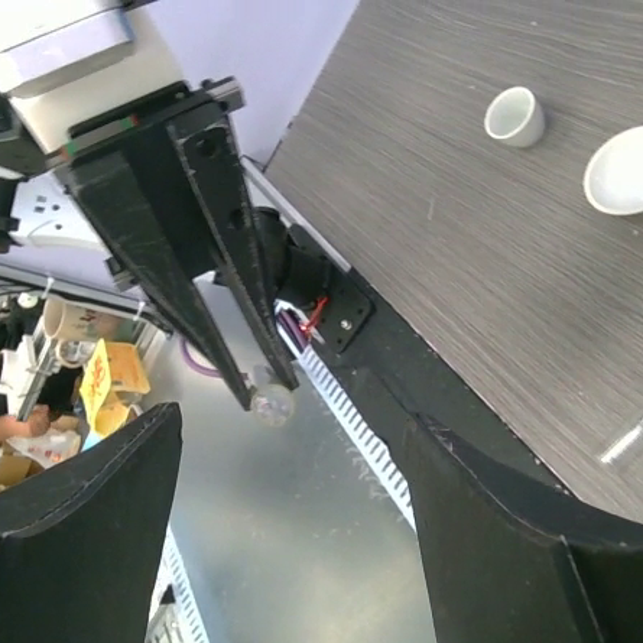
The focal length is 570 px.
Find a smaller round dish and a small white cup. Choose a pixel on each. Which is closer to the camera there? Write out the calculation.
Smaller round dish: pixel (635, 172), depth ≈ 40.9 cm
Small white cup: pixel (516, 122), depth ≈ 49.0 cm
Compare the depths: 40.9 < 49.0
Closer to the camera: smaller round dish
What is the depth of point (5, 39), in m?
0.16
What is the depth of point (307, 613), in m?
0.59
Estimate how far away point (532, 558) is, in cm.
6.6
